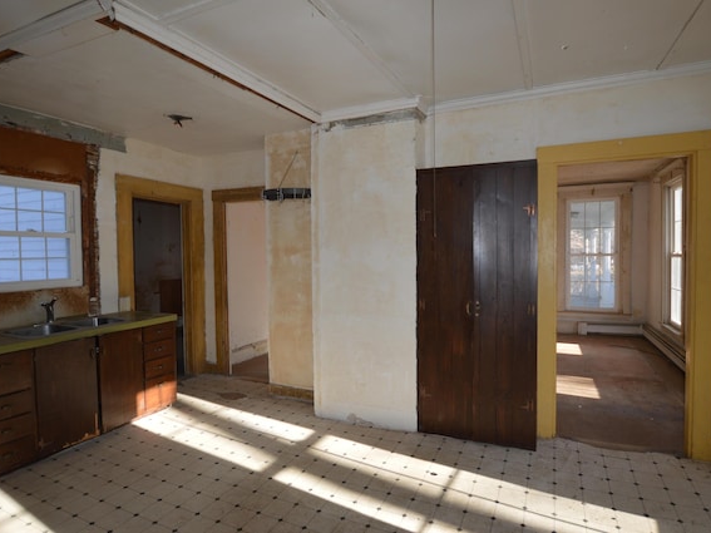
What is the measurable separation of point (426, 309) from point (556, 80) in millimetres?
2066

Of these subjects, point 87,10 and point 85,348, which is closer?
point 87,10

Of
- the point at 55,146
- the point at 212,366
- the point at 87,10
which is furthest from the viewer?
the point at 212,366

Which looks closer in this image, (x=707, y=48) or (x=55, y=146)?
(x=707, y=48)

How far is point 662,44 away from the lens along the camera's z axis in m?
2.71

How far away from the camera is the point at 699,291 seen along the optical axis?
3091 mm

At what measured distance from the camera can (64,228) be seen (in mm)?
4180

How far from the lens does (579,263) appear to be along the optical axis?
802 centimetres

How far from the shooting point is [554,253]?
338 cm

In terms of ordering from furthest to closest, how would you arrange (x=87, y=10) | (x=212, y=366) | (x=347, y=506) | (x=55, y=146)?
1. (x=212, y=366)
2. (x=55, y=146)
3. (x=347, y=506)
4. (x=87, y=10)

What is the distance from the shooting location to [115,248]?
4598 millimetres

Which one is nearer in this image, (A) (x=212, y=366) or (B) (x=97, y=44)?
(B) (x=97, y=44)

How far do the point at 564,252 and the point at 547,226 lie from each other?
17.2 ft

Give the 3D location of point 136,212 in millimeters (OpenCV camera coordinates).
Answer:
(-3492, -859, 6888)

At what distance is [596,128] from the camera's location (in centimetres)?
331

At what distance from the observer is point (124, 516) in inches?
104

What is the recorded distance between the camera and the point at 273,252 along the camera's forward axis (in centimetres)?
475

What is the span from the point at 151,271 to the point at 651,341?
8264mm

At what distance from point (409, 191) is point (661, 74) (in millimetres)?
2021

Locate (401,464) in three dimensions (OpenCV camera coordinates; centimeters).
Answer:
(35, 148, 319)

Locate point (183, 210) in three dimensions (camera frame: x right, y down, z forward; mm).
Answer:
(-2206, -725, 5549)

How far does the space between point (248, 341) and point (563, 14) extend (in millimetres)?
5343

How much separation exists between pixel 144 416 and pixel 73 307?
1271mm
